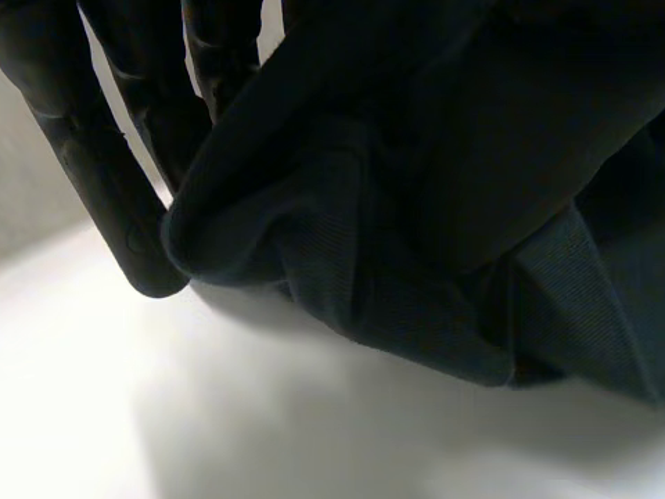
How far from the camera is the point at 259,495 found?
0.28m

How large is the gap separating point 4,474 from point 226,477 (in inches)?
6.31

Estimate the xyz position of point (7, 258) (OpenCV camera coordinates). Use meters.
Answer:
(-0.352, 0.010, 0.567)

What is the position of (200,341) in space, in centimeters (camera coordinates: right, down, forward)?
(-9.7, 6.8, 38.9)

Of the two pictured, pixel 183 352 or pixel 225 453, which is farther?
pixel 183 352

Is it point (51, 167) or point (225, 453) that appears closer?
point (225, 453)

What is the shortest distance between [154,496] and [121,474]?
0.03m

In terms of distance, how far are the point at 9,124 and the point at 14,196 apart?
0.241ft

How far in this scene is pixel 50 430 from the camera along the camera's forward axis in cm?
35.5

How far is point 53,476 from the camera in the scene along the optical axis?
0.32 m

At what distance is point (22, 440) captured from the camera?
353mm

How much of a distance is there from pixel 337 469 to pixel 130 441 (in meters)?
0.14

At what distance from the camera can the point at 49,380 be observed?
1.299ft

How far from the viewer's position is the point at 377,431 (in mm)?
294

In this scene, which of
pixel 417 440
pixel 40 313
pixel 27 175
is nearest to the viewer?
pixel 417 440

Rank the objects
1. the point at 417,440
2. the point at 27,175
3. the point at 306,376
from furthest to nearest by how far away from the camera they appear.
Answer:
1. the point at 27,175
2. the point at 306,376
3. the point at 417,440

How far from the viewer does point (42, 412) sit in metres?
0.37

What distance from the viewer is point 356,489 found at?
26.9 centimetres

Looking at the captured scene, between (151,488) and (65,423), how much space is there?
102mm

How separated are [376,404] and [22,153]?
0.47 meters

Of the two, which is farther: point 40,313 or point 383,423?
point 40,313

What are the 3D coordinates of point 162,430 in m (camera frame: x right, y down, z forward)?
(-0.107, 0.114, 0.331)

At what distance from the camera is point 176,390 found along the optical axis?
0.36m
